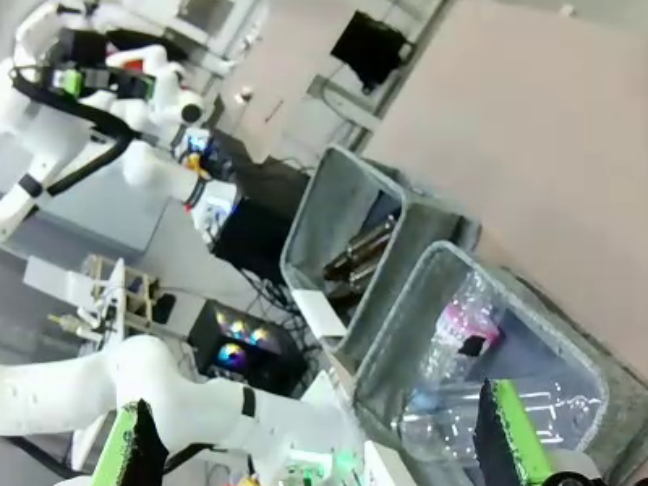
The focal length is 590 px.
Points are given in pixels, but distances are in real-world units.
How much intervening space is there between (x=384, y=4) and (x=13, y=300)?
358.0cm

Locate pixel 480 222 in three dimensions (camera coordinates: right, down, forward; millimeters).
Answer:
(194, -26, 718)

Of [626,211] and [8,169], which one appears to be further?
[8,169]

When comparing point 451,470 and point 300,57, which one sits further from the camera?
point 300,57

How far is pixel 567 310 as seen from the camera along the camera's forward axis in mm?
556

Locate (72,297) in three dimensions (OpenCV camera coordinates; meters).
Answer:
(-1.261, 0.266, 2.782)

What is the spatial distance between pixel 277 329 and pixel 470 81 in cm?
188.6

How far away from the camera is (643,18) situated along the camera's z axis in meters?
1.671

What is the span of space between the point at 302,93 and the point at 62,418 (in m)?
1.358

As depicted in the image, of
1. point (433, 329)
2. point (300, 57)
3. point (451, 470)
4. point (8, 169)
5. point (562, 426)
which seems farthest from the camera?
point (8, 169)

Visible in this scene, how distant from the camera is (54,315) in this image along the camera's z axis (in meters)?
4.545

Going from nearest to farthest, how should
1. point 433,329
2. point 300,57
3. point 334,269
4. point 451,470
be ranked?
point 451,470, point 433,329, point 334,269, point 300,57

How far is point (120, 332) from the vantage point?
2401 mm

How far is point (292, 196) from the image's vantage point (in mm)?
2139

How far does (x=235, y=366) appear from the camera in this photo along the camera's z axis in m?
2.398

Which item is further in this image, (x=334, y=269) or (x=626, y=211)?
(x=334, y=269)

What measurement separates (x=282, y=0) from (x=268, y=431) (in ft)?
6.721

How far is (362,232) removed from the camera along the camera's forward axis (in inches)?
36.60

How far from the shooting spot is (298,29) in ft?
7.090

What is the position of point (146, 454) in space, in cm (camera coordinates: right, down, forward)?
(-4.1, 4.9, 12.8)

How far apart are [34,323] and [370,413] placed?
433.0cm

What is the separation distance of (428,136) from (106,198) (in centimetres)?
550.8

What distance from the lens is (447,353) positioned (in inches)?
23.81
